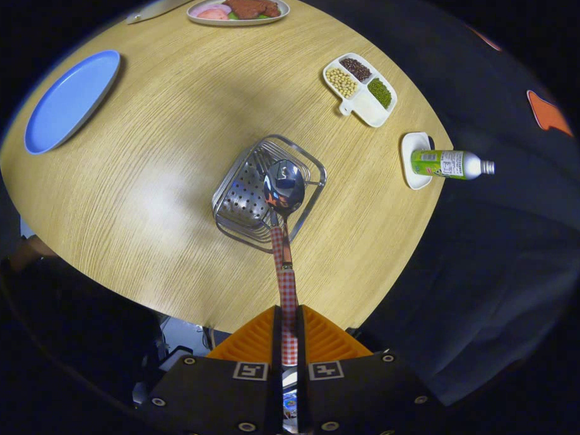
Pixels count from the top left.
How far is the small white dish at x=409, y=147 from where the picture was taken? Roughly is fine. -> Close to 14 in.
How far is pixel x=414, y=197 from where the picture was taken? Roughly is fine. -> Close to 16 in.
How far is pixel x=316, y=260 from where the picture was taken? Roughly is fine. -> Close to 13 in.
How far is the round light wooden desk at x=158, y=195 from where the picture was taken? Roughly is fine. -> Close to 9 in.
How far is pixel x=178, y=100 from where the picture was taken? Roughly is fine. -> Close to 8 in.
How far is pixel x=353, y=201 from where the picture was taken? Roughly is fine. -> Close to 13 in.
